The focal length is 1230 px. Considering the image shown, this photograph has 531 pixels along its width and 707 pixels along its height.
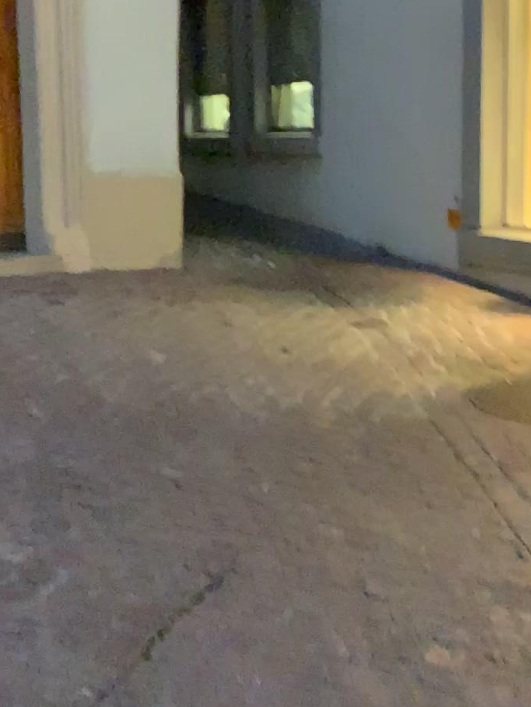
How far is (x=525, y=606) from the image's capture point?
2.94 m

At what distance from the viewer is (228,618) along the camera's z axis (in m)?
2.76

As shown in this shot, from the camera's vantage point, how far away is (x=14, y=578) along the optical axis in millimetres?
2848

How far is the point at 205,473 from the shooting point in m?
3.63

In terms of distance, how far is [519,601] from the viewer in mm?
2973

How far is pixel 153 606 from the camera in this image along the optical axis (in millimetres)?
2778

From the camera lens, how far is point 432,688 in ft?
8.36

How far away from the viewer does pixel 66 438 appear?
12.4 feet

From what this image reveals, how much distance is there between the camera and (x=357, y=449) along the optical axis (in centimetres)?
393
